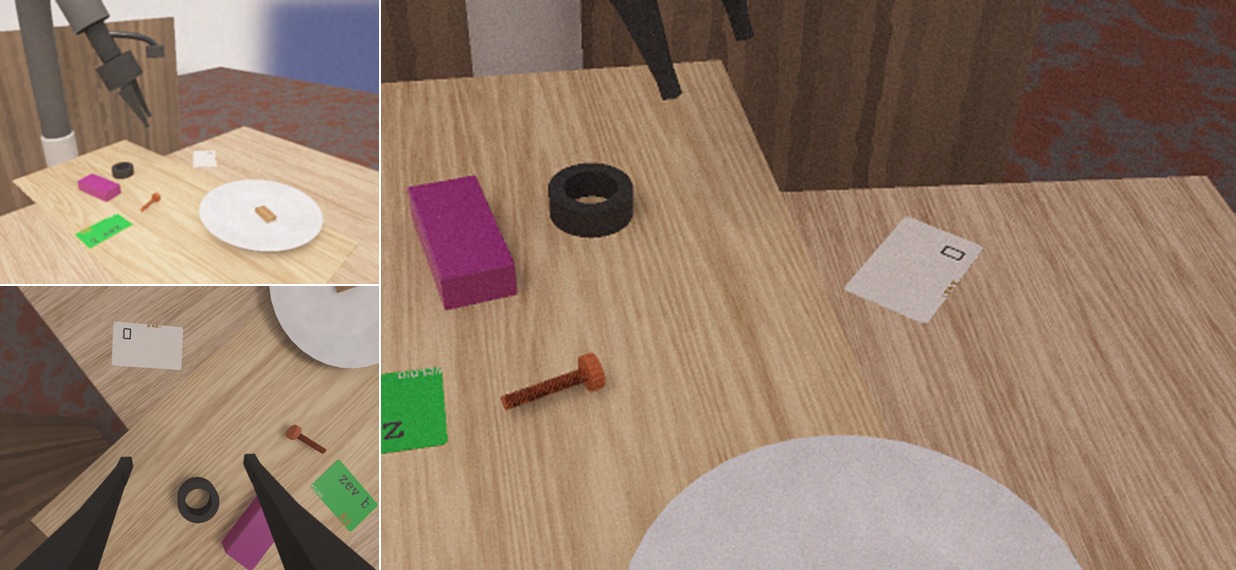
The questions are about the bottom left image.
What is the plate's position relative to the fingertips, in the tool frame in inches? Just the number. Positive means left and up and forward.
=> -7.4, 3.5, 6.9
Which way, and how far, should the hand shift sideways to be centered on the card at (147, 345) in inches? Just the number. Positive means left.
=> 1.9
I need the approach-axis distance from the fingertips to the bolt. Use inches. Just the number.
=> 3.9
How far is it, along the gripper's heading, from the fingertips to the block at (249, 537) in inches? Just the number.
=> 1.6
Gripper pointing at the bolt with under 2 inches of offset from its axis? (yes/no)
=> No
